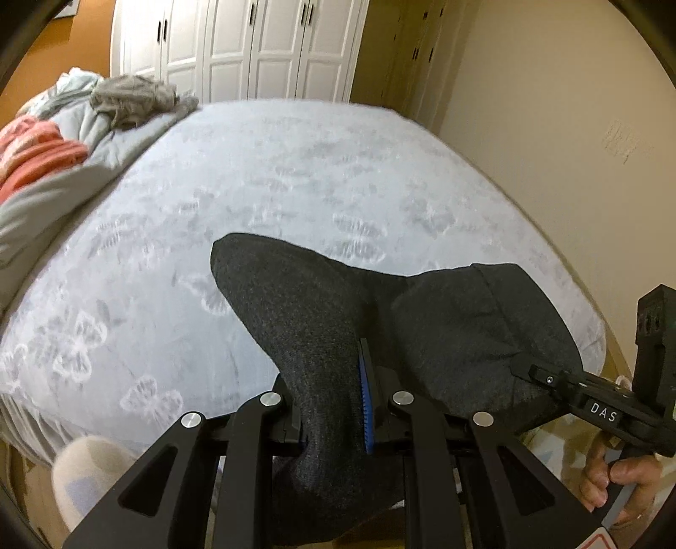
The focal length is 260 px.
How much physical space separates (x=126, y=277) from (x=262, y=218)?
25.9 cm

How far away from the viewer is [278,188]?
1.703ft

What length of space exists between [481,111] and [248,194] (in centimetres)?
259.6

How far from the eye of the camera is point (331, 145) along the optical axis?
75.2 cm

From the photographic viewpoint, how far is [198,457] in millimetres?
53

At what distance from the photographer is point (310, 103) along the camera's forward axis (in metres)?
1.271

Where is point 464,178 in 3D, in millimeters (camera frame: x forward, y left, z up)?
(769, -424, 360)

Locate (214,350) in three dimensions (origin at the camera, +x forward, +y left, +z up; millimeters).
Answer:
(267, 143, -77)

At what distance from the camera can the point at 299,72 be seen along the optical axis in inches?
64.92

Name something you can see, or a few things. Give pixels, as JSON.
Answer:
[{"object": "coral-striped cloth", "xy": [38, 148]}, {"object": "dark grey pants", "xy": [321, 321]}, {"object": "bed stand white wardrobe doors", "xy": [254, 47]}]

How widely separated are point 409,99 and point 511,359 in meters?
4.199

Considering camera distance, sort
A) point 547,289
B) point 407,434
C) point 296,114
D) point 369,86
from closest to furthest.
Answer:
point 407,434 → point 547,289 → point 296,114 → point 369,86

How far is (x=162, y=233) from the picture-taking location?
15.08 inches

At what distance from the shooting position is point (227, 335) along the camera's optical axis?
28.3cm

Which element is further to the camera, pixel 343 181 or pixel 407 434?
pixel 343 181

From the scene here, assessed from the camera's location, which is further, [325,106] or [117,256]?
[325,106]

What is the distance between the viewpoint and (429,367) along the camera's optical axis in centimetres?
16.6

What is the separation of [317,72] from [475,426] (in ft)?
8.027
